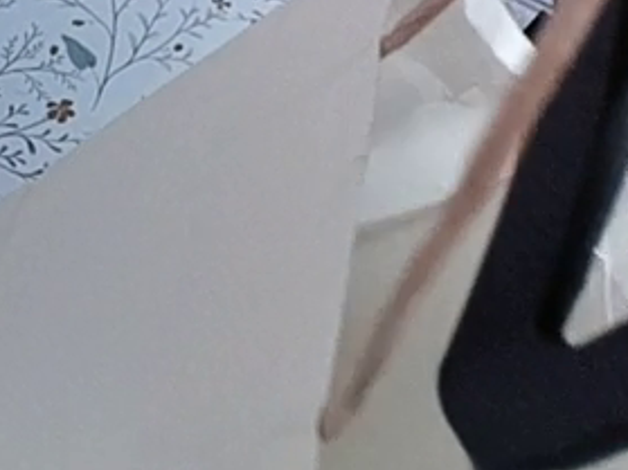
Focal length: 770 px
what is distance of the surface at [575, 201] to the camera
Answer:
approx. 73mm
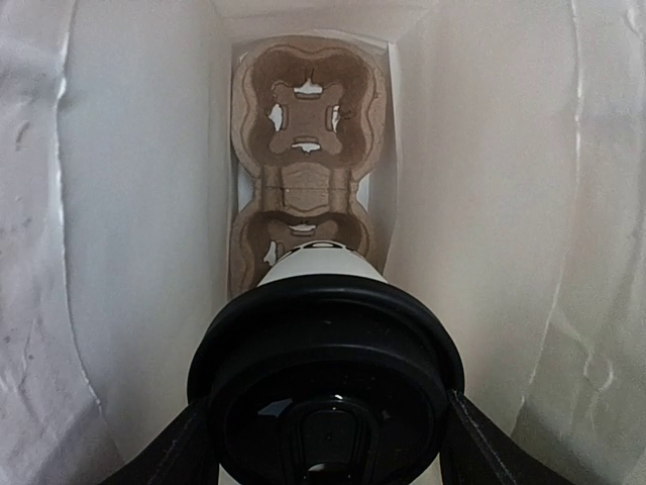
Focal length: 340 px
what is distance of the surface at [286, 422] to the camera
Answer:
approx. 77mm
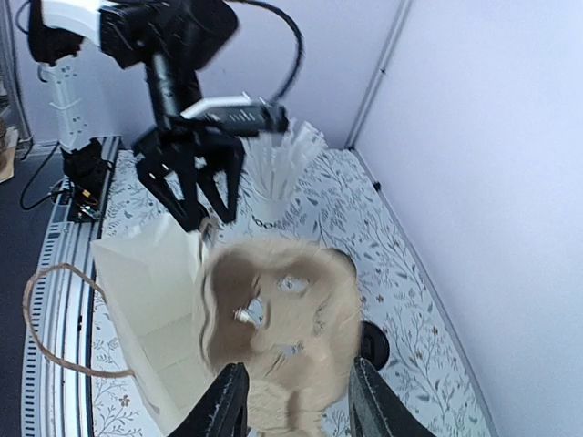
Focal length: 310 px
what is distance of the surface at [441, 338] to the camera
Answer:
approx. 580mm
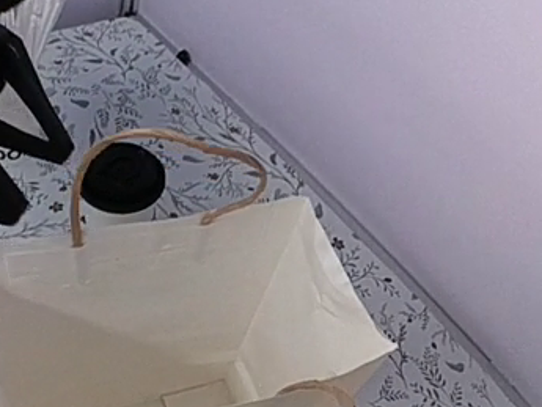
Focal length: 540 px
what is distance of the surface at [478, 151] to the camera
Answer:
approx. 566mm
